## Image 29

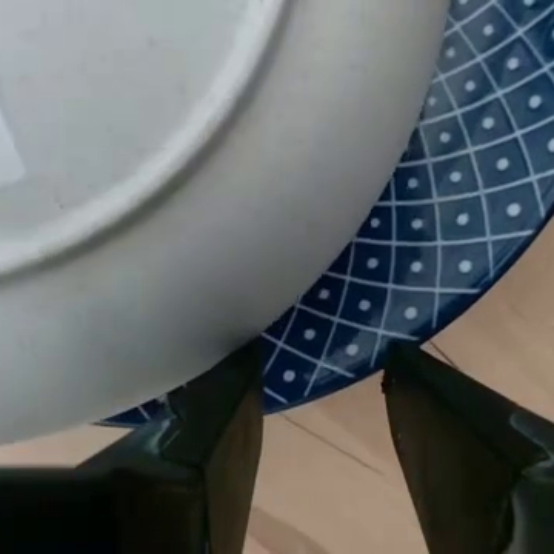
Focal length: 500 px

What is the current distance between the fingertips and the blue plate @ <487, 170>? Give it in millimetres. 54
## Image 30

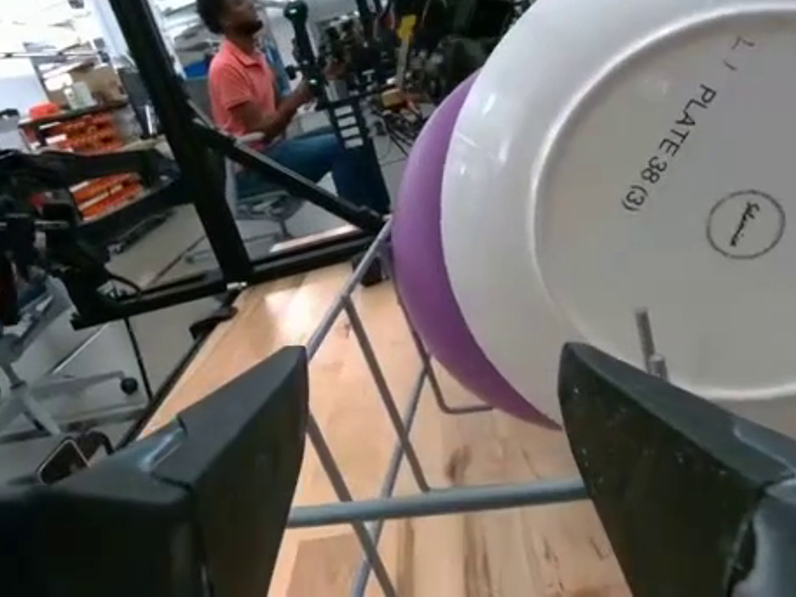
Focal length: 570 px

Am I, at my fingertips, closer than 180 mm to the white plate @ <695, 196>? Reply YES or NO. YES
